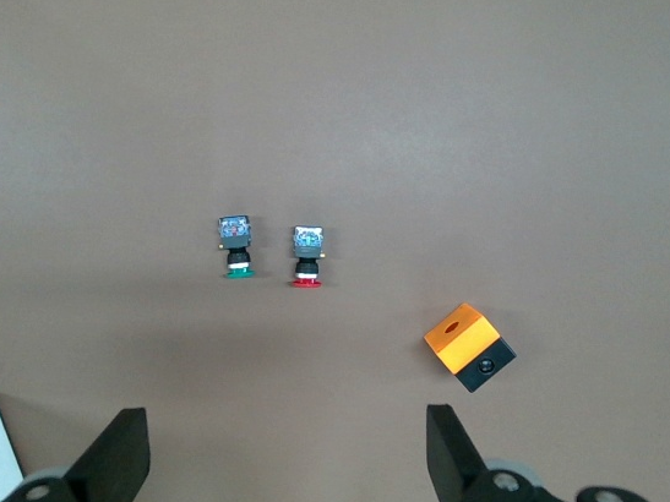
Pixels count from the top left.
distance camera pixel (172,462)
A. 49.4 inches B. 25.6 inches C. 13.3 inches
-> B
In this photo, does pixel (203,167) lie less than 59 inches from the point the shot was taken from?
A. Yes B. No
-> A
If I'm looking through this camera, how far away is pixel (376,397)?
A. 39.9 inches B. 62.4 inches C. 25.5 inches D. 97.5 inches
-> C
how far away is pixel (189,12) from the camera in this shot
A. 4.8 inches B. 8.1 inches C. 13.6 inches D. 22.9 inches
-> D
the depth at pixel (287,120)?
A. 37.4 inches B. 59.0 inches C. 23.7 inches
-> C
